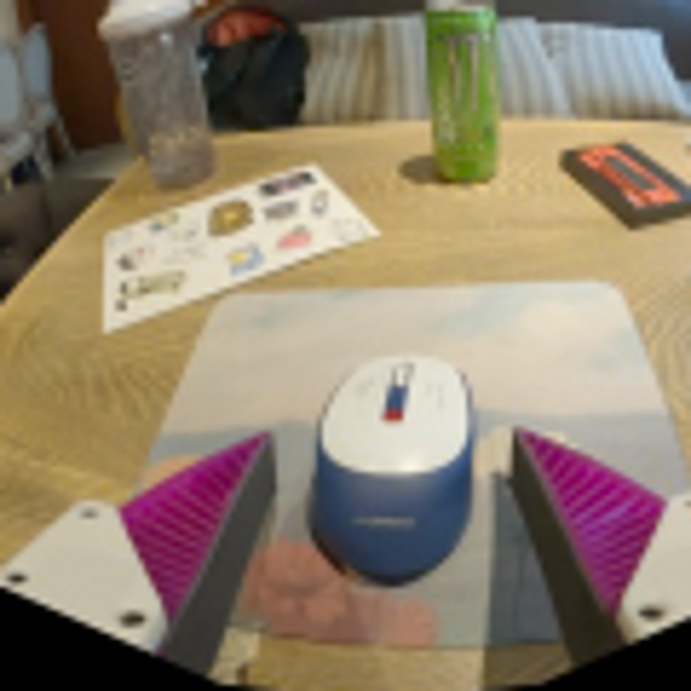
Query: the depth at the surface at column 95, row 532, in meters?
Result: 0.096
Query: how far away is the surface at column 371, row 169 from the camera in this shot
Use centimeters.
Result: 45.3
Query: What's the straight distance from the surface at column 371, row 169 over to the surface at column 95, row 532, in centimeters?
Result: 42.0
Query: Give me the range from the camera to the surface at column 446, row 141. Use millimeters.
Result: 389
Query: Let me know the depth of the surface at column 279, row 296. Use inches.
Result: 13.3
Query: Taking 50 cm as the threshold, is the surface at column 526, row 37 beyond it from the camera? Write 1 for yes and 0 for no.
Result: 1
